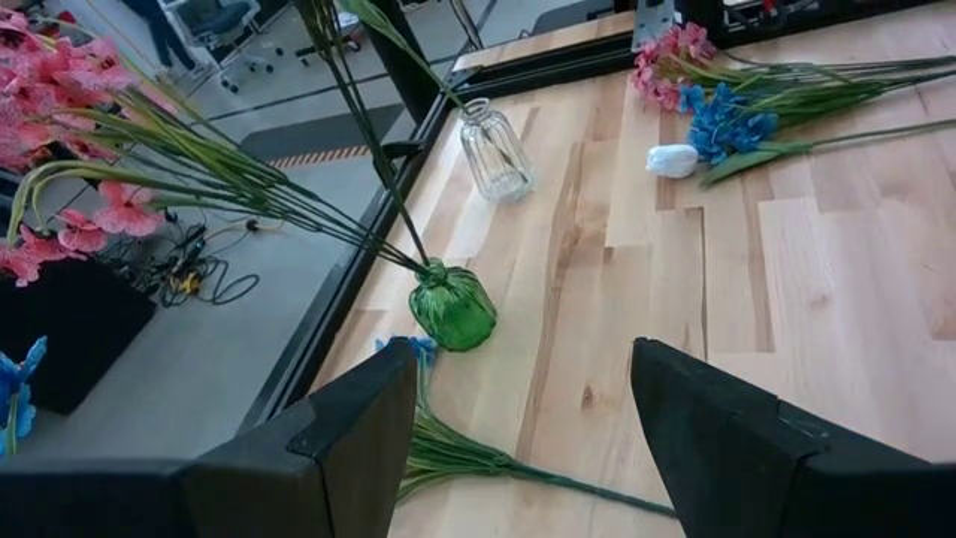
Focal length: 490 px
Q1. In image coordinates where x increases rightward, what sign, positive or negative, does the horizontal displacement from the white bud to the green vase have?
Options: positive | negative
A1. negative

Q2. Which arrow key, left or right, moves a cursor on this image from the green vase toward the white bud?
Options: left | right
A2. right

